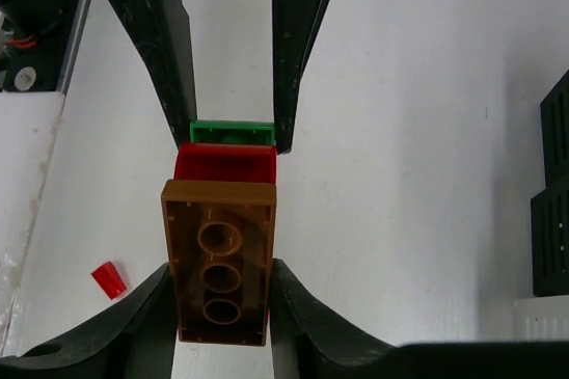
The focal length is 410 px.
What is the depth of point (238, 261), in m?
0.124
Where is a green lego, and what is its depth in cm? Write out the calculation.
Location: (217, 132)
Endpoints: (190, 130), (274, 134)
Size in pixels = sqrt((274 - 190)^2 + (134 - 130)^2) = 84 px
Actual size: about 3.1 cm
Depth = focal length * actual size / size in pixels = 410 * 3.1 / 84 = 15.1 cm
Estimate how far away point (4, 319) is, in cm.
41.6
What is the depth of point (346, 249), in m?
0.343
